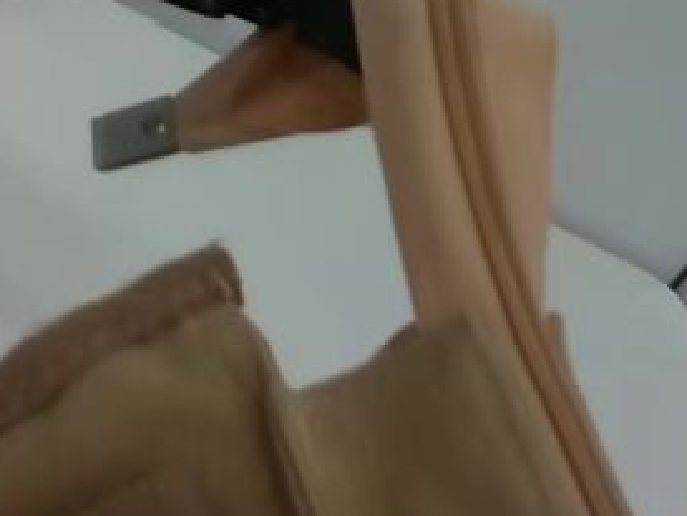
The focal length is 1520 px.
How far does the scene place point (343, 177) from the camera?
734 mm

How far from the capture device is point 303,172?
2.358 feet

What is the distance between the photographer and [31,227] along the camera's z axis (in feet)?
1.92

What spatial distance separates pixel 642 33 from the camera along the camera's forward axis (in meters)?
0.74

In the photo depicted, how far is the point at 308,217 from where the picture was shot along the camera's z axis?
69.0 cm

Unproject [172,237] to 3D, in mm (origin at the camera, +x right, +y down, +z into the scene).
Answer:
(-69, -8, 627)

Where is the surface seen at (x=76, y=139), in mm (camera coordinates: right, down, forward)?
(-111, -50, 642)

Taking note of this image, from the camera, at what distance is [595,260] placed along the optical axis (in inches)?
31.58

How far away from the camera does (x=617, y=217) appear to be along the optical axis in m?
0.80

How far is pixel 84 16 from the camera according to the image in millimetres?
720

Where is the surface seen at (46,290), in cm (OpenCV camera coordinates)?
(-10.7, 1.1, 56.4)

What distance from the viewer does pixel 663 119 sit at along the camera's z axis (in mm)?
766
